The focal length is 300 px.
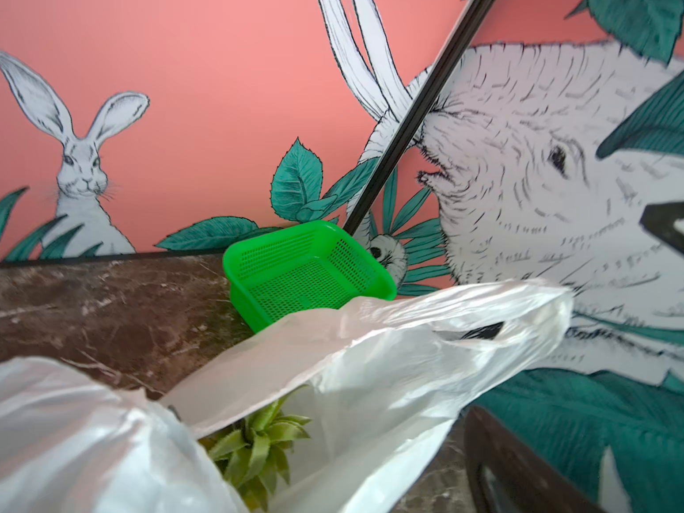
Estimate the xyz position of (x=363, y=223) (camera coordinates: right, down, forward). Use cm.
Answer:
(6.3, -9.8, 93.9)

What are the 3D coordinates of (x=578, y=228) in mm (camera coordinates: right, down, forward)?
(426, -48, 584)

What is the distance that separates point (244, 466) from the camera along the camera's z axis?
0.801 ft

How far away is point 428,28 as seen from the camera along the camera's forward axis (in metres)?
0.653

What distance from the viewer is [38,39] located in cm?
31.8

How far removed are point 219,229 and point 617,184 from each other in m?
0.761

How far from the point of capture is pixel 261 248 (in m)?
0.622

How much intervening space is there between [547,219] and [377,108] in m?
0.423

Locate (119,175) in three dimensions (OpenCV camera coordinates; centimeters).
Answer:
(-37.8, -12.9, 46.8)

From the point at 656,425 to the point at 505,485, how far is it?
691 millimetres

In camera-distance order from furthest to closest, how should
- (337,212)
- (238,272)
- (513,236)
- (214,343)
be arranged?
1. (337,212)
2. (513,236)
3. (238,272)
4. (214,343)

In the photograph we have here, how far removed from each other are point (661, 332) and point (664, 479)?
22.6cm

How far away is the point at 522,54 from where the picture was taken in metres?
0.626

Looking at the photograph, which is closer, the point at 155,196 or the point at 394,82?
the point at 155,196

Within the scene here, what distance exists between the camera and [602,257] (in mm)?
565

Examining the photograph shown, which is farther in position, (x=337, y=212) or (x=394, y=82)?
(x=337, y=212)

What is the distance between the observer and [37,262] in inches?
17.50

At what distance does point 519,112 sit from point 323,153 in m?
0.414

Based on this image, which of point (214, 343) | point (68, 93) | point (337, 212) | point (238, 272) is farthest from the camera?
point (337, 212)

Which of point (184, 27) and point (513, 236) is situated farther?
point (513, 236)

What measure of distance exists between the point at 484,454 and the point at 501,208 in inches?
26.54

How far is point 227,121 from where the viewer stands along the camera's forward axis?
523 millimetres

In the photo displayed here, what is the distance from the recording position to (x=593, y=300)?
1.898ft
